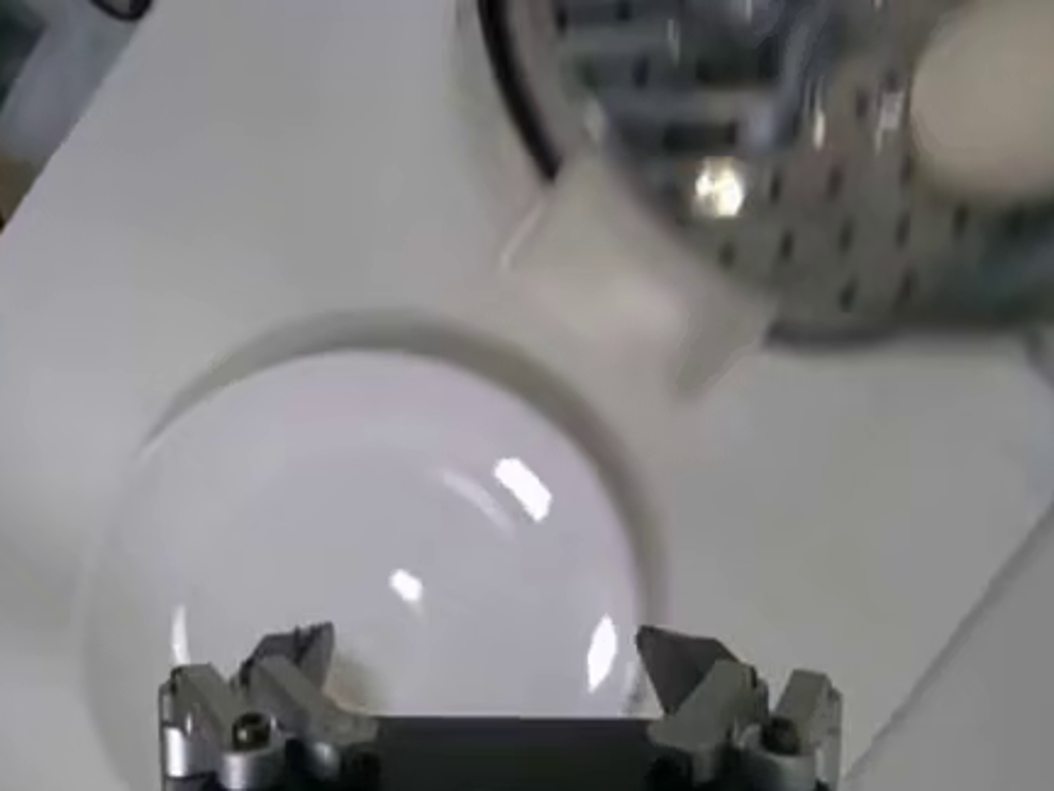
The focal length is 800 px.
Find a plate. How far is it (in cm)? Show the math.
Position in the image: (372, 562)
Edges: (98, 588), (615, 516)
Apparent size = √((615 − 98)² + (588 − 516)²) = 522 px
Physical size ≈ 30.0 cm
Depth = focal length × physical size / apparent size = 800 × 30.0 / 522 = 46.0 cm
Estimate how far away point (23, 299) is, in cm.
43.5
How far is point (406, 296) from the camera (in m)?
0.449
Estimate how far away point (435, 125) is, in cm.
43.8
